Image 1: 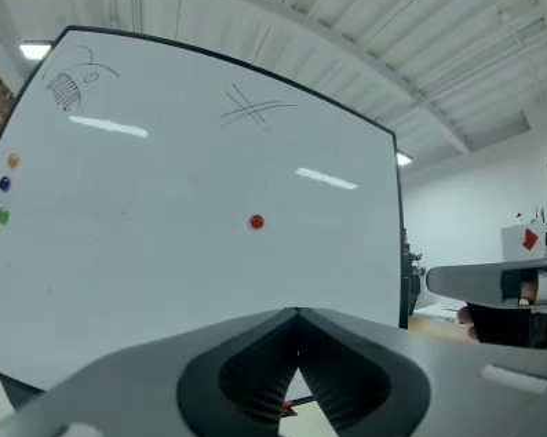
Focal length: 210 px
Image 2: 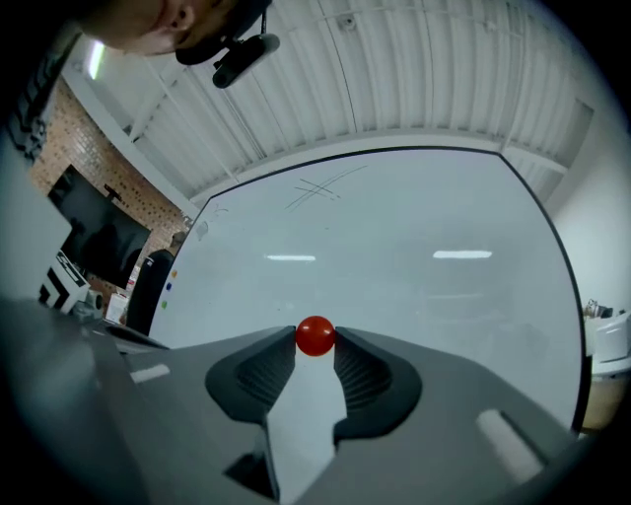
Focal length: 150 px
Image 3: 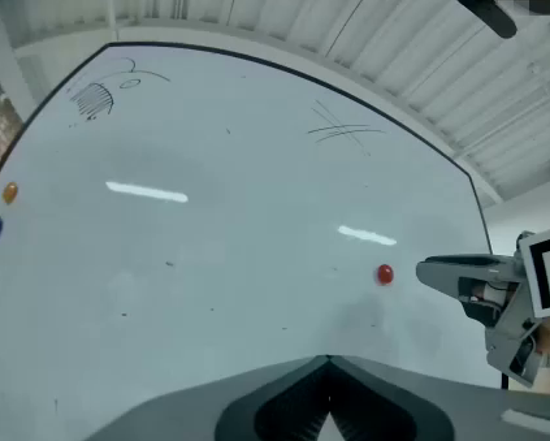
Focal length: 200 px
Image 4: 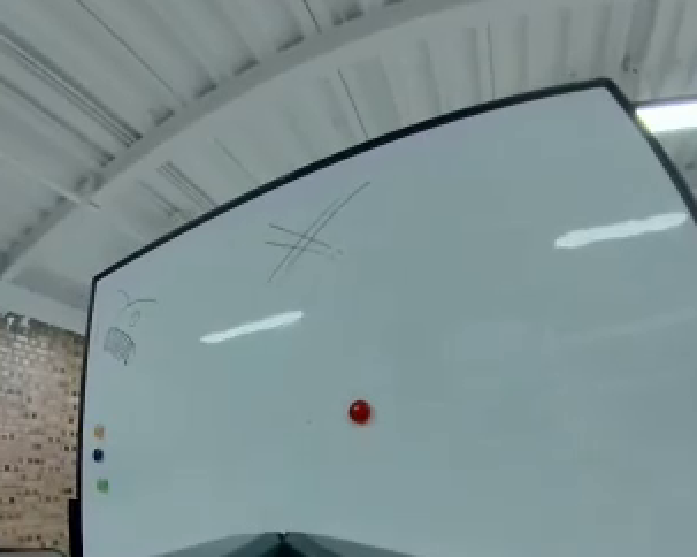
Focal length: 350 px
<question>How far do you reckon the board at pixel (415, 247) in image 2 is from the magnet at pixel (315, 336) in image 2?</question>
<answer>20.6 cm.</answer>
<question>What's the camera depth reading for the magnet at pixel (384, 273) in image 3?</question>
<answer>24.8 cm.</answer>
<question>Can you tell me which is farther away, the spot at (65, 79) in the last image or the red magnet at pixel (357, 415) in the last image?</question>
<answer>The spot at (65, 79) in the last image.</answer>
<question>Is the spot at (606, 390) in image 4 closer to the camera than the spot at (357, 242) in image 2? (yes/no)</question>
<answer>No.</answer>
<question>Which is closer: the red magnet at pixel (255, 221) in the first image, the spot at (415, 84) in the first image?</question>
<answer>The red magnet at pixel (255, 221) in the first image.</answer>
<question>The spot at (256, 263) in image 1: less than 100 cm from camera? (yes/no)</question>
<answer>Yes.</answer>
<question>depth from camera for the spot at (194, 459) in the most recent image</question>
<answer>47.5 cm.</answer>
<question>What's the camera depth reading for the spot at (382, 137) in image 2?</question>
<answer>117.9 cm.</answer>
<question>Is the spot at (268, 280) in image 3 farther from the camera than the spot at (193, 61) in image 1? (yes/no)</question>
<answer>No.</answer>
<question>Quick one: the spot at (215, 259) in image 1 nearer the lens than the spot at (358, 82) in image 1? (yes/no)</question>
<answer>Yes.</answer>
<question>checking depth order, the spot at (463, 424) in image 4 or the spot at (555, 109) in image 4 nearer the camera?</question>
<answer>The spot at (463, 424) in image 4.</answer>
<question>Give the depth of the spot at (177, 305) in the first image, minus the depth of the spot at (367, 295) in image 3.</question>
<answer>14.7 cm.</answer>
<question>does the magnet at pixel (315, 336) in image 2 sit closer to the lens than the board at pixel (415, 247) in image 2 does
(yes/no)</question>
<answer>Yes.</answer>
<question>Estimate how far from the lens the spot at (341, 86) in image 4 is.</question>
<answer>191.3 cm.</answer>
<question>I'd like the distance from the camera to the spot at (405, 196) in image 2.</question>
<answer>26.8 cm.</answer>
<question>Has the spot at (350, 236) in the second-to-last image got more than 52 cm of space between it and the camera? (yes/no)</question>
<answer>No.</answer>
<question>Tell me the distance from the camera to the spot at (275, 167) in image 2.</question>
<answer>154.3 cm.</answer>
